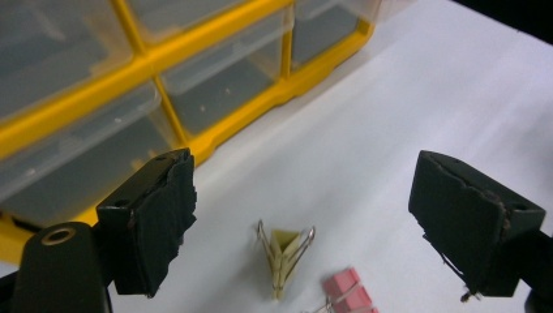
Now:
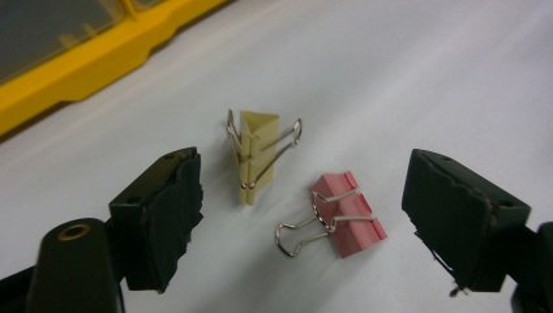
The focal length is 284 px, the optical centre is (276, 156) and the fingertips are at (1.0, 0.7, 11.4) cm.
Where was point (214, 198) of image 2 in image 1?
[249, 291]
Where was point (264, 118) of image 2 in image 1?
[289, 235]
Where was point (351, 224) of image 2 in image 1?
out of view
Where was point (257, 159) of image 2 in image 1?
[285, 267]
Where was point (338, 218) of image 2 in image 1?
[346, 312]
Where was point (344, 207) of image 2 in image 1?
[350, 302]
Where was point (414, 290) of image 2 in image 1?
out of view
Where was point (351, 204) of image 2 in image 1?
[355, 296]
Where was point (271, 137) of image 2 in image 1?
[295, 249]
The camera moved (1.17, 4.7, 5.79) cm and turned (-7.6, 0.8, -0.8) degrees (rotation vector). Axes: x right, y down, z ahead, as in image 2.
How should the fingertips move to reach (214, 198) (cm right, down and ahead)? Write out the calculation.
Match in image 1: (249, 291)
Lens distortion: small
With the camera's turn undone = (249, 291) rotated by (7.6, -0.8, 0.8) degrees = (245, 247)
Shift in y = 247 − 198 = 49 px
Pixels from centre = 247 − 156 = 91 px
Depth = (focal length × move down − pixels from centre × move ahead) ÷ shift = (284 × 4.7 − 91 × 5.79) ÷ 49 = (1334.8 − 526.89) ÷ 49 = 807.91 ÷ 49 = 16.5 cm
Right of the camera = (x − centre x) × depth ÷ focal length = (214 − 276) × 16.5 ÷ 284 = -3.6 cm
Down from the camera = (y − centre y) × depth ÷ focal length = (198 − 156) × 16.5 ÷ 284 = 2.4 cm
From the fingertips = (right, down, depth) − fingertips = (-3.6, 2.4, 16.5) − (1.0, 0.7, 11.4) = (-4.6, 1.7, 5.1) cm
Would closing now pinch that exact spot? no
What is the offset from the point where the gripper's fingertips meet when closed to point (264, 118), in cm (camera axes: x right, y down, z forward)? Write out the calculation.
Match in image 1: (289, 235)
Lens distortion: small
With the camera's turn undone = (289, 235) rotated by (7.6, -0.8, 0.8) degrees = (284, 196)
Shift in y = 196 − 118 = 78 px
Pixels from centre = 196 − 156 = 40 px
Depth = (focal length × move down − pixels from centre × move ahead) ÷ shift = (284 × 4.7 − 40 × 5.79) ÷ 78 = (1334.8 − 231.6) ÷ 78 = 1103.2 ÷ 78 = 14.1 cm
Right of the camera = (x − centre x) × depth ÷ focal length = (264 − 276) × 14.1 ÷ 284 = -0.6 cm
Down from the camera = (y − centre y) × depth ÷ focal length = (118 − 156) × 14.1 ÷ 284 = -1.9 cm
From the fingertips = (right, down, depth) − fingertips = (-0.6, -1.9, 14.1) − (1.0, 0.7, 11.4) = (-1.6, -2.6, 2.7) cm
Would closing now pinch that exact spot? no
